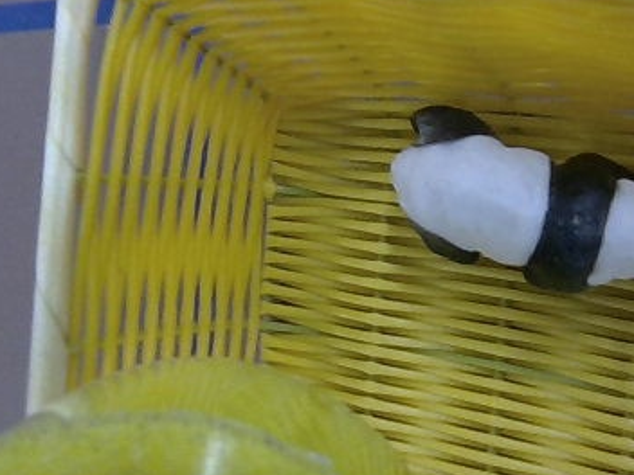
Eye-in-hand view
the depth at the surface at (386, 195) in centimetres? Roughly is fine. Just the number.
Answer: 26
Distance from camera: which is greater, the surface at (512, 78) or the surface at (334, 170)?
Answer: surface at (334, 170)
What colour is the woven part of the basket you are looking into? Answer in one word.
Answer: Yellow
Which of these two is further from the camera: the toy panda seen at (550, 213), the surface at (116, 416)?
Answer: toy panda seen at (550, 213)
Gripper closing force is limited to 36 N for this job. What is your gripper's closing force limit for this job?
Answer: 36 N
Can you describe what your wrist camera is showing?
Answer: I'm looking down into a woven basket with a black and white toy, which looks like a panda, lying inside on the right. A translucent yellow-green gripper finger shows at the bottom left. Beyond the basket's pale rim on the left is a greyish surface with a strip of blue at the top.
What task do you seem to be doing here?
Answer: I seem to be either picking a toy out of a basket or placing it in there.
